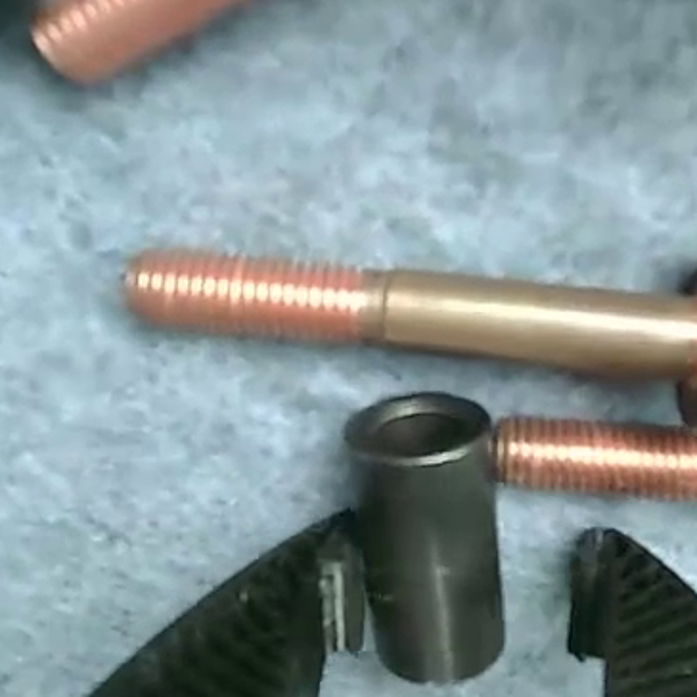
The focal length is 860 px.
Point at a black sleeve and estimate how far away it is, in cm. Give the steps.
Position in the image: (427, 558)
Opposite edges: (413, 394), (449, 683)
Span in the image = √((449 − 413)² + (683 − 394)²) = 291 px
Actual span ≈ 3.6 cm
Distance from the camera = focal length × actual span ÷ span in the image = 860 × 3.6 ÷ 291 = 10.6 cm
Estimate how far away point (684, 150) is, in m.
0.097
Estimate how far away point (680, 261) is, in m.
0.102
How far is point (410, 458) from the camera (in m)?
0.094
